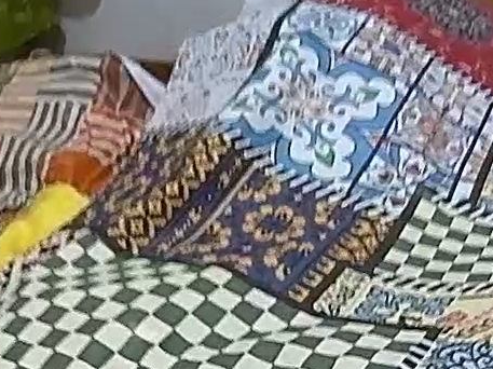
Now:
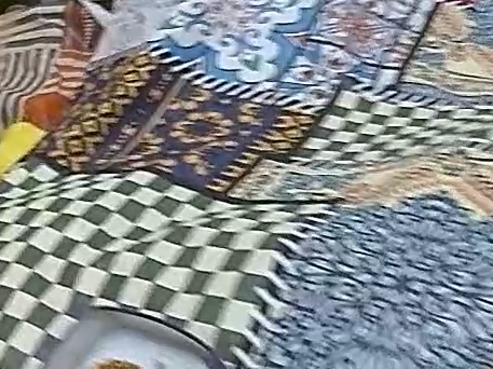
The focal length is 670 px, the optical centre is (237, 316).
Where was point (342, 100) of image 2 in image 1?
[420, 211]
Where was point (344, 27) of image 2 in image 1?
[422, 131]
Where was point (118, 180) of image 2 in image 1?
[190, 275]
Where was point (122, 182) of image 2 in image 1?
[196, 279]
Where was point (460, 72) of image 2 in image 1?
out of view
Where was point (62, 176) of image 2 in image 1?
[121, 259]
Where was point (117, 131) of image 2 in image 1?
[182, 215]
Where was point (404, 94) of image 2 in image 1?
[480, 210]
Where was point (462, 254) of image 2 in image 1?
out of view
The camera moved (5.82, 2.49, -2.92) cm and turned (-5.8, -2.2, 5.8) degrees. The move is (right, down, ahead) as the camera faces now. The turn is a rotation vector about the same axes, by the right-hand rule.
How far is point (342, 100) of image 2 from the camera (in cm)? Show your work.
In image 1: (420, 211)
Lens distortion: too large to triangulate
Depth by eye ≈ 46.8 cm
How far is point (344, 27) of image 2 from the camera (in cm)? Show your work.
In image 1: (422, 131)
Lens distortion: too large to triangulate
Depth by eye ≈ 49.5 cm
